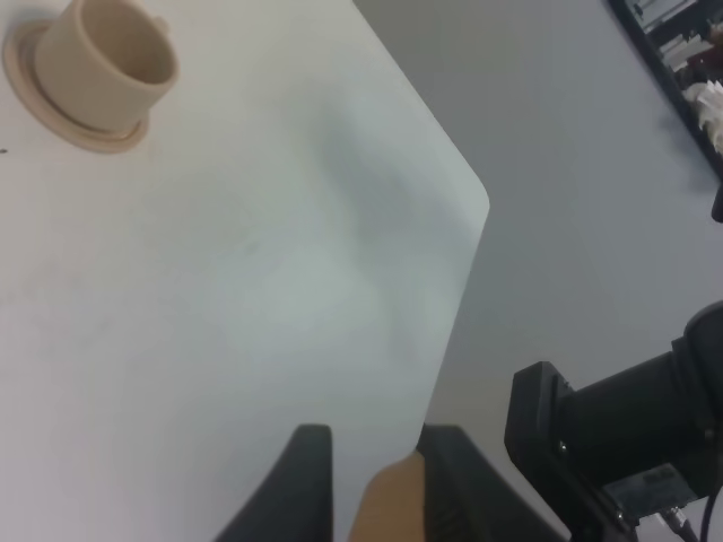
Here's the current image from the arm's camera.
Where does the cup sit, left or right, with respect to the gripper?
Left.
From the end effector's own viewpoint, up or down to point at the cup?
Up.
From the tips of the fingers, how far forward along the approach axis is the cup in centimetres?
Approximately 21.0 centimeters.
